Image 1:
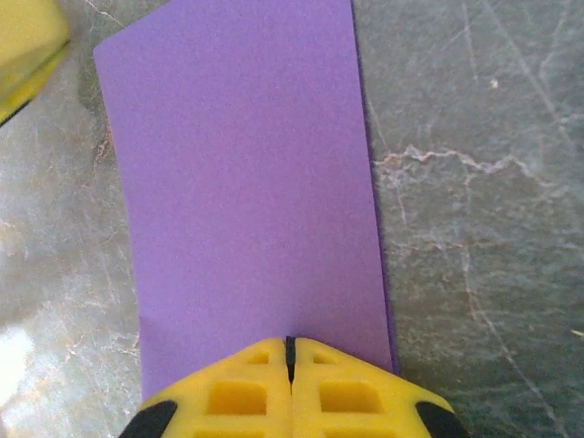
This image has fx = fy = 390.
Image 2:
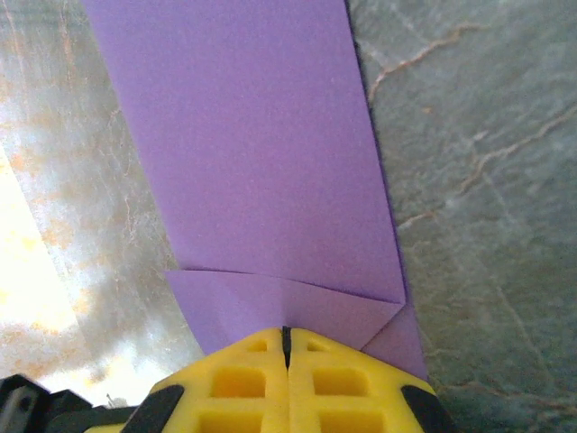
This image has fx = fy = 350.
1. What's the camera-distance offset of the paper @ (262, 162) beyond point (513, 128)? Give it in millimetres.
36 mm.
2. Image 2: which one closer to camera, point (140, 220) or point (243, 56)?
Point (243, 56).
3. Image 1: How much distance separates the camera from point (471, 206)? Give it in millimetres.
61 mm.
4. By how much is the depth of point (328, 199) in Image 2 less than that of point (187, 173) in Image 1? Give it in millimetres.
39 mm.
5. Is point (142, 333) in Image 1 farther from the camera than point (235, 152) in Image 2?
Yes.
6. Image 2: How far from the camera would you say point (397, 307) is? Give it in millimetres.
64 mm.
